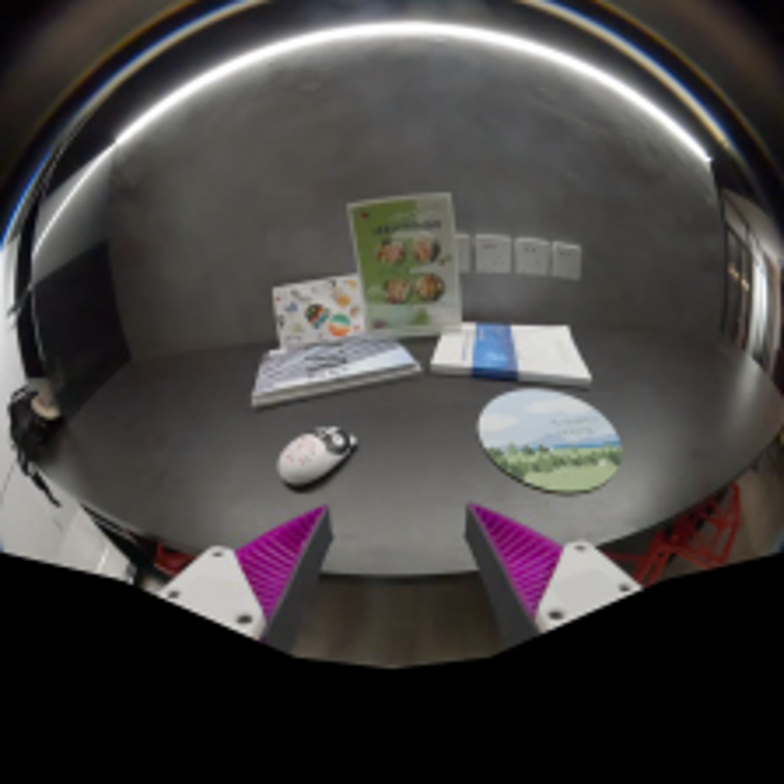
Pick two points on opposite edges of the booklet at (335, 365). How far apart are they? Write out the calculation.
True span ≈ 30.2 cm
Edge pixels: (256, 381), (407, 351)
Span in the image = √((407 − 256)² + (381 − 351)²) = 154 px
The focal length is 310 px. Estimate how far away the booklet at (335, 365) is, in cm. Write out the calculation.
Distance = focal length × true span ÷ span in the image = 310 × 30.2 ÷ 154 = 60.8 cm
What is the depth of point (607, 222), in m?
0.565
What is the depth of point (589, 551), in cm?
8.4
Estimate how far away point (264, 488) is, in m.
0.330
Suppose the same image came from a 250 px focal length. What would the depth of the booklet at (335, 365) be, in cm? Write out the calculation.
Distance = focal length × true span ÷ span in the image = 250 × 30.2 ÷ 154 = 49.0 cm
